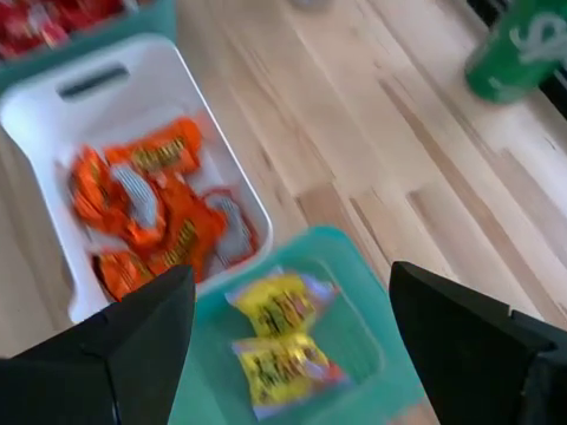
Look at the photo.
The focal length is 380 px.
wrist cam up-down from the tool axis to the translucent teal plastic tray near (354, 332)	down: 14.3cm
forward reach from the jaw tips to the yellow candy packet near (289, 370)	12.2cm
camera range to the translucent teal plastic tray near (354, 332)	30.9cm
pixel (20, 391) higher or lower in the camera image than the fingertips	lower
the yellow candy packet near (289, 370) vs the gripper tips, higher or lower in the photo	lower
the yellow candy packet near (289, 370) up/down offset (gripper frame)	down: 14.6cm
